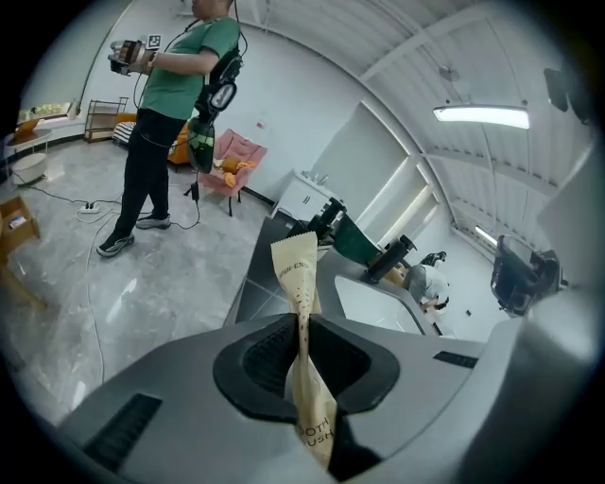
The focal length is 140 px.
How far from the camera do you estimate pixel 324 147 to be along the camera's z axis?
2.30m

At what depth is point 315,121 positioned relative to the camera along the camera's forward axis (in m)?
2.02

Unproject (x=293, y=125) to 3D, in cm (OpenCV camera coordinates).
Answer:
(-18.7, -198.9, 201.2)

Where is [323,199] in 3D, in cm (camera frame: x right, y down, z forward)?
(31.9, -69.6, 227.9)

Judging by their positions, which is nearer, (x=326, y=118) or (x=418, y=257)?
(x=326, y=118)

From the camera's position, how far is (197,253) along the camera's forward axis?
1.04 meters

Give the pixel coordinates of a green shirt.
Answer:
(174, 85)

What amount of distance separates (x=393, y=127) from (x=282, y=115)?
87.31 inches

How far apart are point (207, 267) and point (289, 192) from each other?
1.61 metres

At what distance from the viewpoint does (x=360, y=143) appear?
232.7cm

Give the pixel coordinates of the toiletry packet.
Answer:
[301,311]

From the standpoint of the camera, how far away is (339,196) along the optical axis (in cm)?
291.1

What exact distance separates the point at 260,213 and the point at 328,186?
58.38 inches

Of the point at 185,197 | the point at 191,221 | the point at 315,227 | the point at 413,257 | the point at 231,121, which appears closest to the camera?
the point at 315,227

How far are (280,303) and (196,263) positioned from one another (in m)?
1.15

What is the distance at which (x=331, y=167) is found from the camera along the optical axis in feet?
8.37

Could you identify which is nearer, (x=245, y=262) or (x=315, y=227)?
(x=315, y=227)

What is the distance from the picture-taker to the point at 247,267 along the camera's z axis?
1267 mm

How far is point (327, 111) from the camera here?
1930 millimetres
